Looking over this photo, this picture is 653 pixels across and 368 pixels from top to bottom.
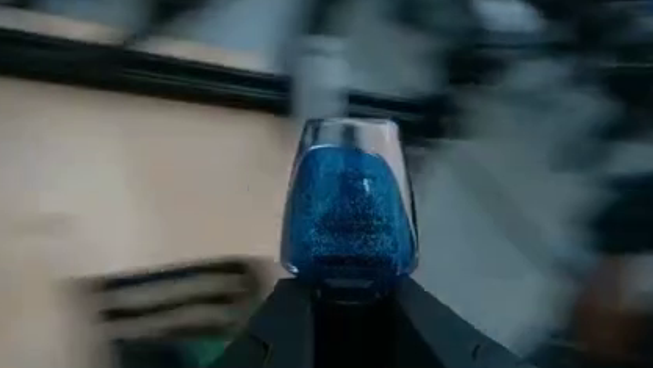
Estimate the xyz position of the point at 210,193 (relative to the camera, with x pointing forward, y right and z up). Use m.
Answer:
(0.450, -0.104, -0.009)

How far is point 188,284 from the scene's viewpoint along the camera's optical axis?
0.991 ft

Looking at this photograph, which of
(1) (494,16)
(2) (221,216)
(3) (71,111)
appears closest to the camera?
(2) (221,216)

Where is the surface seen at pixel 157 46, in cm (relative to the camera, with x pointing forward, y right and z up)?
(60.7, -20.4, 16.6)

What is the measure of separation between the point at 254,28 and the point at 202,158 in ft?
0.918

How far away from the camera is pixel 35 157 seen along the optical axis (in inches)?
15.98

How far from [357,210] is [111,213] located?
13.53 inches

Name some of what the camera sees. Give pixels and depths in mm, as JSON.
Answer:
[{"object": "blue bottle", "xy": [348, 213], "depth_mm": 89}]

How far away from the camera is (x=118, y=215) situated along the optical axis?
1.269ft

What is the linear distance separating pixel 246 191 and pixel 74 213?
0.153m

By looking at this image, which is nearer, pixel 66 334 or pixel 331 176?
pixel 331 176

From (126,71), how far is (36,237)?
25.1cm

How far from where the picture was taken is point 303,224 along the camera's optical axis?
0.090 meters

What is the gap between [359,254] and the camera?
8.8 centimetres

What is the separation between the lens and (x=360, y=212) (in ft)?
0.292

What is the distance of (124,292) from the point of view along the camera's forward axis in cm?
27.7

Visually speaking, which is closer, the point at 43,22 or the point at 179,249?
the point at 179,249

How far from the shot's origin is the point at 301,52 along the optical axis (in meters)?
0.578
